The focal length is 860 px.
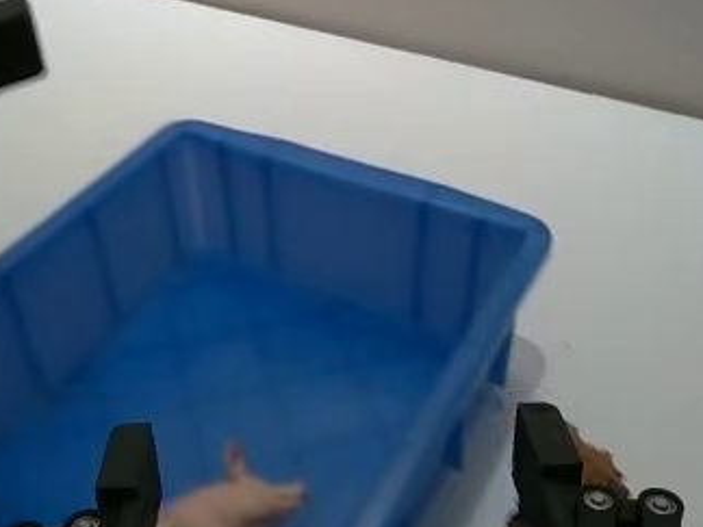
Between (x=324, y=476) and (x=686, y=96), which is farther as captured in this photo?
(x=686, y=96)

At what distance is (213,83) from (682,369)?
13.26 inches

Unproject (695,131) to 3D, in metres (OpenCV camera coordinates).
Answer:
(0.200, -0.078, 0.504)

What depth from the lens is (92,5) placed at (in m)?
0.642

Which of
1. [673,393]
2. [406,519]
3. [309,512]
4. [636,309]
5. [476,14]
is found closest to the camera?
[406,519]

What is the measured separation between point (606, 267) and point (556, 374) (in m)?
0.075

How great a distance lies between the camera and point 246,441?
33.5 centimetres

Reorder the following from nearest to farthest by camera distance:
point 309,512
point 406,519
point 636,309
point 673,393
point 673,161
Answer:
point 406,519
point 309,512
point 673,393
point 636,309
point 673,161

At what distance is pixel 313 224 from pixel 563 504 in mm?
230

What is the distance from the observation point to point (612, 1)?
50.3 centimetres

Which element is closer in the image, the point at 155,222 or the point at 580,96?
the point at 155,222

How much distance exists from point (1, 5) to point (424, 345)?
23.9 cm

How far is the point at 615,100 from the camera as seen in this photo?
0.531 meters

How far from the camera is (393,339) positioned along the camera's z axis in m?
0.375

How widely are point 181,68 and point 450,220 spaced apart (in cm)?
30.0

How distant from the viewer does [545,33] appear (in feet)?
1.758

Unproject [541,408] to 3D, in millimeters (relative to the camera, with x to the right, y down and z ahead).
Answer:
(38, 29, 176)

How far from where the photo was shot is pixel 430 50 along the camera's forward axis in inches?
22.94

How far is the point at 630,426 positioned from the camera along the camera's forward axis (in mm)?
345

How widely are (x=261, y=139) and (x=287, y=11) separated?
0.930ft

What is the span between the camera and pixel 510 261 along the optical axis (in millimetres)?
333

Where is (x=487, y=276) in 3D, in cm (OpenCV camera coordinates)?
(5.4, 0.5, 34.4)

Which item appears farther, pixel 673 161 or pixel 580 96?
pixel 580 96
